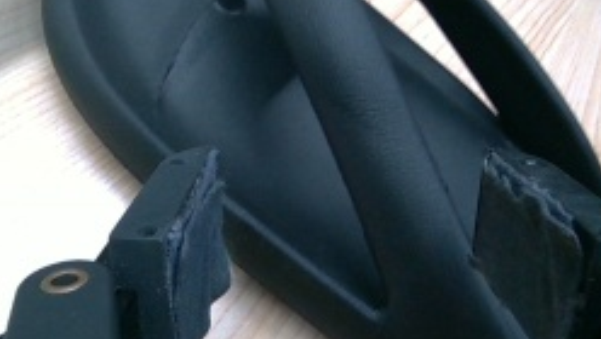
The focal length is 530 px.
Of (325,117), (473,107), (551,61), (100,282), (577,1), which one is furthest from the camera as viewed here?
(577,1)

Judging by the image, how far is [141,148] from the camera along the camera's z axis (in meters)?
0.160

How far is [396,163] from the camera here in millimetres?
135

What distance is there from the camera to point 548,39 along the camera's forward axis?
27.0 cm

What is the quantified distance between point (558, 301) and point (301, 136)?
10.8 centimetres

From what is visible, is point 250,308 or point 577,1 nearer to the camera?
point 250,308

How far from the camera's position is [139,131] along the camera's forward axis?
6.31 inches

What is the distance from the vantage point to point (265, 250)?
0.156 metres

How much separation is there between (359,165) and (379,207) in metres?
0.012

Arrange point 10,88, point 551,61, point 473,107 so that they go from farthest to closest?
point 551,61
point 473,107
point 10,88

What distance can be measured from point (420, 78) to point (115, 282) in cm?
15.2

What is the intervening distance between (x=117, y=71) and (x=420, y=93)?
0.349 feet

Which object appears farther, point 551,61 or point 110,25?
point 551,61

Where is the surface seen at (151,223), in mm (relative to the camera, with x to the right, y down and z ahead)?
(-22, 8, 75)

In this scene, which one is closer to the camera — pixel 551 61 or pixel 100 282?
pixel 100 282

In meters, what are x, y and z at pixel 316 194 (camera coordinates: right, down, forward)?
(0.005, 0.008, 0.166)

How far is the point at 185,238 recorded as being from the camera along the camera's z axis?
0.078 meters

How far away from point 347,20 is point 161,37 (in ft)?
0.236

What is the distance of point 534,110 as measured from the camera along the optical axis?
0.647 ft

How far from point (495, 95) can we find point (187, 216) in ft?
0.514

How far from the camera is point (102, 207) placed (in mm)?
160

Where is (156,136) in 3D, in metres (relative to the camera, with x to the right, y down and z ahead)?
(-0.044, -0.010, 0.160)

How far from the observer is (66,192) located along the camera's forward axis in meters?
0.159
